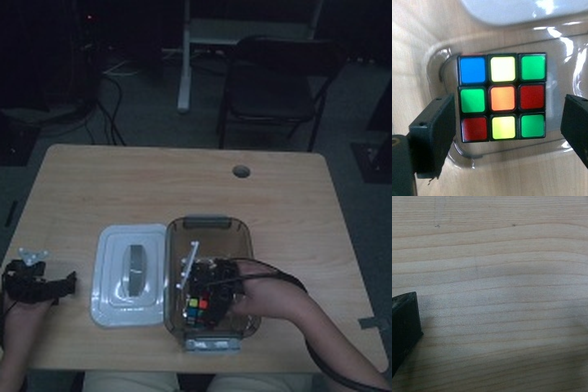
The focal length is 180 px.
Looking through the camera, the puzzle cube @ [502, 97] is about 9.1 centimetres away.
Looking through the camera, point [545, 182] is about 18.7 centimetres away.
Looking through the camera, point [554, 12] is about 16.5 centimetres away.
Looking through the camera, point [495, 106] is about 9.1 centimetres away.
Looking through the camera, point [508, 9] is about 16.3 centimetres away.
